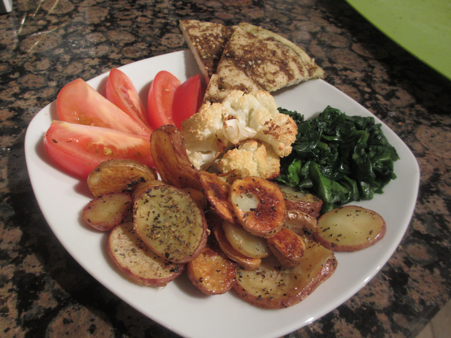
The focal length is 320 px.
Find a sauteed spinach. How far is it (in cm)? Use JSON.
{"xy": [338, 158], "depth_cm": 23.3}
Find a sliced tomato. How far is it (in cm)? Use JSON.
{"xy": [92, 147], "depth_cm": 19.4}
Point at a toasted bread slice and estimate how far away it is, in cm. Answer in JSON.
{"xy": [263, 61], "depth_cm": 26.5}
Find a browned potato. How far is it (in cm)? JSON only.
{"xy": [285, 280], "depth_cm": 16.0}
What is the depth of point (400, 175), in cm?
20.9
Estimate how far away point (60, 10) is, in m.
0.374
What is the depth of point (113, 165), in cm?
17.2
